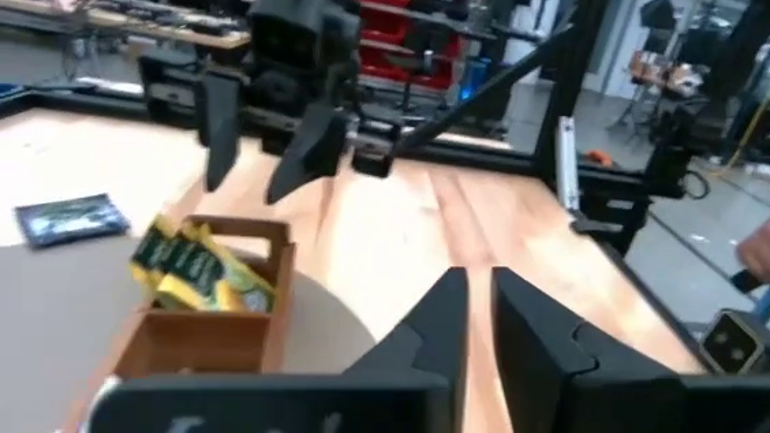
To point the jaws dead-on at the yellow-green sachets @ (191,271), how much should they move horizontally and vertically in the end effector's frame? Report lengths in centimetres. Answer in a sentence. To center the yellow-green sachets @ (191,271) on the tool axis, the gripper moves 15.8cm left and 6.6cm down.
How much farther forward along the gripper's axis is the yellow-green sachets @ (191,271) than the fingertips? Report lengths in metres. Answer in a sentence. Along the tool axis, the yellow-green sachets @ (191,271) sits beyond the tool tip by 0.136m.
